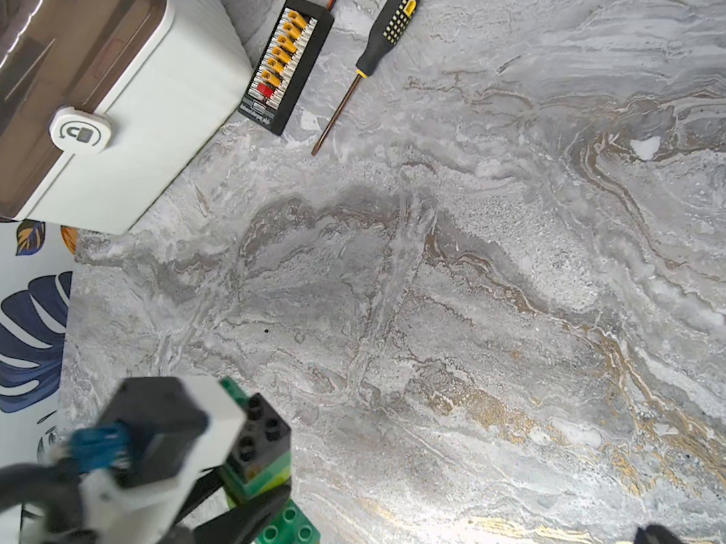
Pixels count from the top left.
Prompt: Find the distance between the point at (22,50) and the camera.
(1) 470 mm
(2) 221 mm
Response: 1

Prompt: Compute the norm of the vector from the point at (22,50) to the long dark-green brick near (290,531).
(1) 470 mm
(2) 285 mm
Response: 1

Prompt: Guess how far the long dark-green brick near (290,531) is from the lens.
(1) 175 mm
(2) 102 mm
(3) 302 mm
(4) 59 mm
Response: 3

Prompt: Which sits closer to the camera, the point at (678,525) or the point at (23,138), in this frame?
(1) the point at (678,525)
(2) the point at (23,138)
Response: 1

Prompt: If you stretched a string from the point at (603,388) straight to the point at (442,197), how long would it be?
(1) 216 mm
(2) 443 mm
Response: 1

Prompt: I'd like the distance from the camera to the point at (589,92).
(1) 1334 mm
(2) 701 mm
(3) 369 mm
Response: 3

